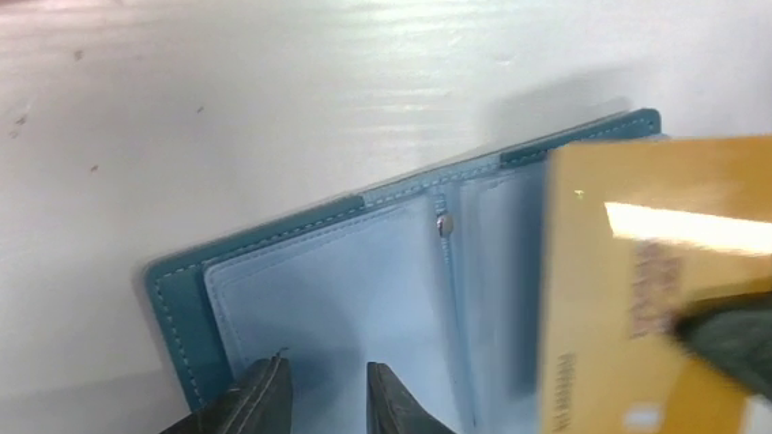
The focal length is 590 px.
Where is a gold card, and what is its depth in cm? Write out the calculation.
Position in the image: (669, 231)
Opposite edges: (544, 285), (757, 292)
Span in pixels = sqrt((757 - 544)^2 + (292 - 285)^2) = 213 px
True span: about 5.2 cm
Distance = focal length * true span / span in pixels = 590 * 5.2 / 213 = 14.4 cm
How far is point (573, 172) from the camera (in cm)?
13.8
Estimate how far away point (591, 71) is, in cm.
17.4
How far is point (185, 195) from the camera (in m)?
0.13
